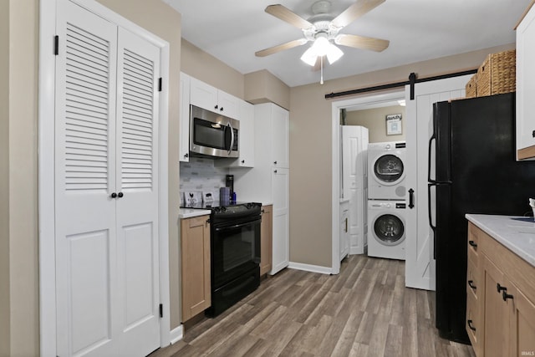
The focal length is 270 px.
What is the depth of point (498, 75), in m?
1.909
